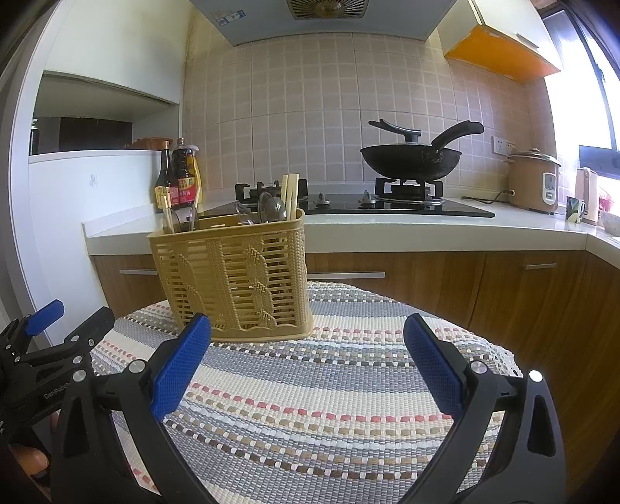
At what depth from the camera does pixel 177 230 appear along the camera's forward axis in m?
0.287

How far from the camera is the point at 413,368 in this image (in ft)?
0.688

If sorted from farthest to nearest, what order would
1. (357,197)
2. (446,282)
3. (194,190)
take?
(194,190) → (357,197) → (446,282)

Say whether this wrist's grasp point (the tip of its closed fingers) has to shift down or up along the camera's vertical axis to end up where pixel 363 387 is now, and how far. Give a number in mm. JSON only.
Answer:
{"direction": "down", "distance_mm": 94}

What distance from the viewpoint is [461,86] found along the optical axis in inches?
28.51

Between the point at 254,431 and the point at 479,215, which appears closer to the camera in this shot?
the point at 254,431

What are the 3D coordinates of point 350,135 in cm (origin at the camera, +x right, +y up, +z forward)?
(16.8, 47.2, 87.3)

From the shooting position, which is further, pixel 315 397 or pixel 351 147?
pixel 351 147

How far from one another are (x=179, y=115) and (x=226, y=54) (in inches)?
14.57

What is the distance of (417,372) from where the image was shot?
20.4 centimetres

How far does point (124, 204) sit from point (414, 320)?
2.882 feet

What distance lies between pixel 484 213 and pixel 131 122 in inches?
60.89

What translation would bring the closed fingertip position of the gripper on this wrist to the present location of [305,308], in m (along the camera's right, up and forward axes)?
(-0.006, -0.028, 0.143)

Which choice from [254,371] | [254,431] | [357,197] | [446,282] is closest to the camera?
[254,431]

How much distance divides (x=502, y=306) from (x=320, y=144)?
0.849 meters

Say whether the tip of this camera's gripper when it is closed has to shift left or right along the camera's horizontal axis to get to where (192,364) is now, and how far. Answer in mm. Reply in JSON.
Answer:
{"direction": "left", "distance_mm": 50}

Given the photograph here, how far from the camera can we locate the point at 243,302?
0.853 ft

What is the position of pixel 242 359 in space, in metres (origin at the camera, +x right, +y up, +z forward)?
(-0.076, -0.123, 0.247)

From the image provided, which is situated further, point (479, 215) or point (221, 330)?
point (479, 215)

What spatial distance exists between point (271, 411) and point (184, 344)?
14.8 cm

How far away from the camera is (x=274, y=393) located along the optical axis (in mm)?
201

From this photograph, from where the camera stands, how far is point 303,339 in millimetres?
279

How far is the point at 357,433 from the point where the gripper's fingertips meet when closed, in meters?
0.121

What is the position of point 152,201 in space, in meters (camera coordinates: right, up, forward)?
(-0.613, 0.200, 0.772)

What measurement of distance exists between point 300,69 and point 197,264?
0.965 meters

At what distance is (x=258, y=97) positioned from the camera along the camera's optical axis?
2.788 feet

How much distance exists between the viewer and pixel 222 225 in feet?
0.984
